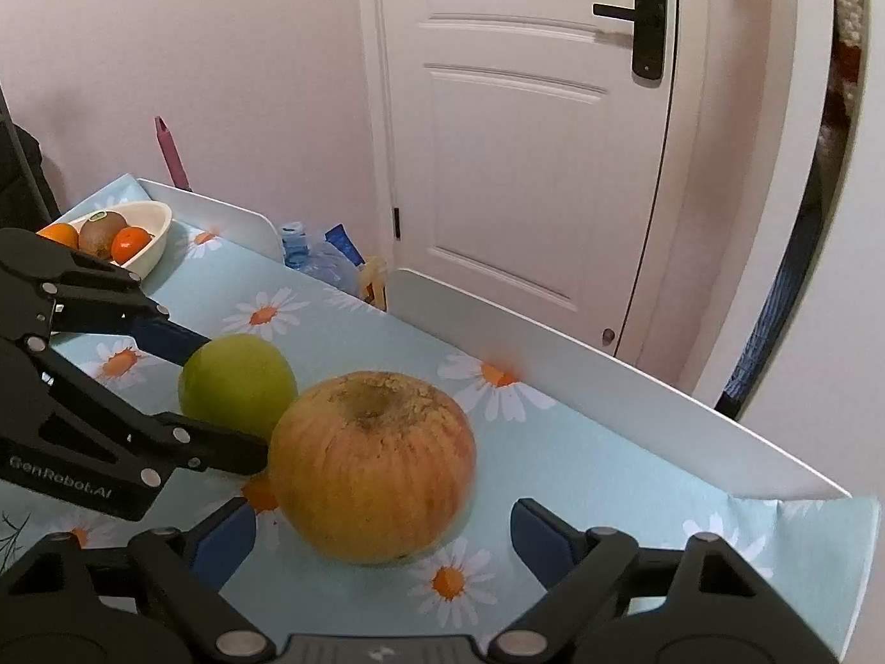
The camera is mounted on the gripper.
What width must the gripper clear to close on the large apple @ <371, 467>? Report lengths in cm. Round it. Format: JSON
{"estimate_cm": 7}
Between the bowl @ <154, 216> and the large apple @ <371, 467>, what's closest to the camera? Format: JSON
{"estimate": "large apple"}
